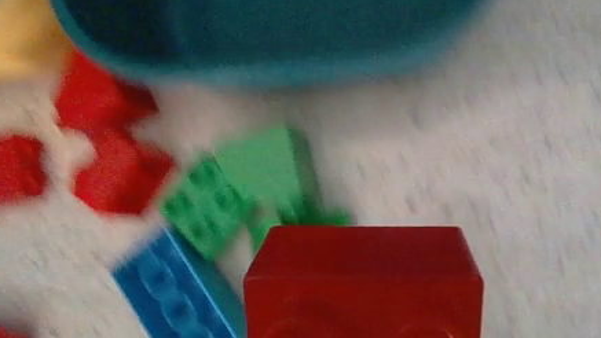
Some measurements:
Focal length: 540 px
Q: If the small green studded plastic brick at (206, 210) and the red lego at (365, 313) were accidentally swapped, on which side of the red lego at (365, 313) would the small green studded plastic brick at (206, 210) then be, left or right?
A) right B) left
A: A
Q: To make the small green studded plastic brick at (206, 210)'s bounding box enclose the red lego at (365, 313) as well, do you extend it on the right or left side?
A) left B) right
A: B
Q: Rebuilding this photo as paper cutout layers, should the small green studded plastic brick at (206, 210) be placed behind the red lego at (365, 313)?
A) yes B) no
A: A
